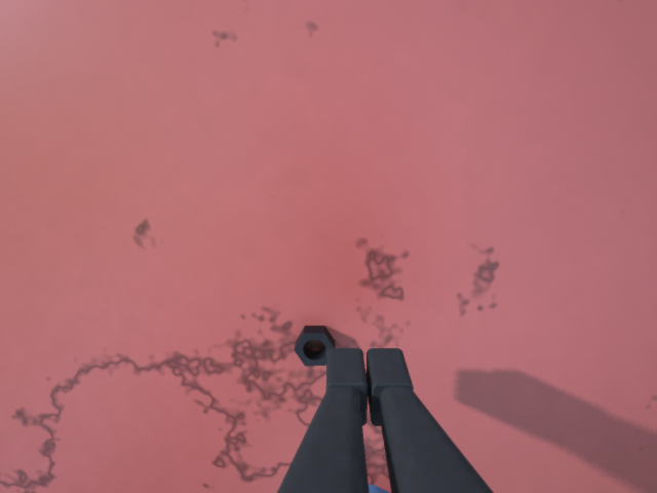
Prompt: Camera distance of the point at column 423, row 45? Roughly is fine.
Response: I'd say 6 inches.

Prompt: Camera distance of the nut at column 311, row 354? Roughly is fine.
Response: I'd say 7 inches.

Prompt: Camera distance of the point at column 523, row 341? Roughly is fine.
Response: I'd say 7 inches.

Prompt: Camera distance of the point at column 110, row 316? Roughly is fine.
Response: I'd say 7 inches.

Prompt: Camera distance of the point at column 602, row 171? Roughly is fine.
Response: I'd say 6 inches.

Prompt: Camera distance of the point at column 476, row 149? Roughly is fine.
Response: I'd say 6 inches.

